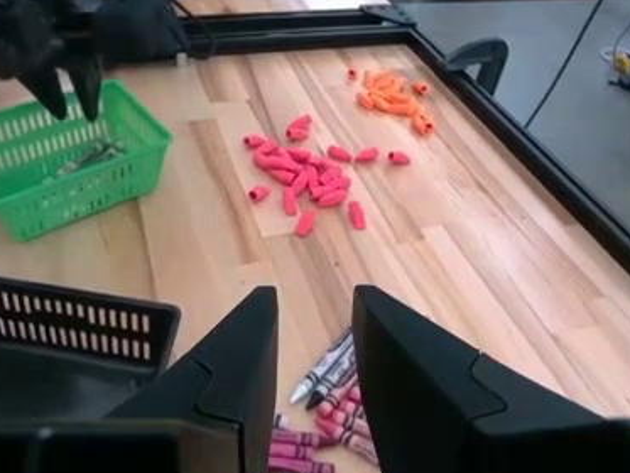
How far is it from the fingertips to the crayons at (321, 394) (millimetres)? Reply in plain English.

Measured at the fingertips, my distance to the crayons at (321, 394) is 261 mm.

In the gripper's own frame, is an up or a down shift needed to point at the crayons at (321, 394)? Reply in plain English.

In the gripper's own frame, pointing straight at the crayons at (321, 394) requires the gripper to move down.

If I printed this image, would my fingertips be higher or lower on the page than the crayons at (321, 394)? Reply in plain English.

In the image, the fingertips appear higher than the crayons at (321, 394).

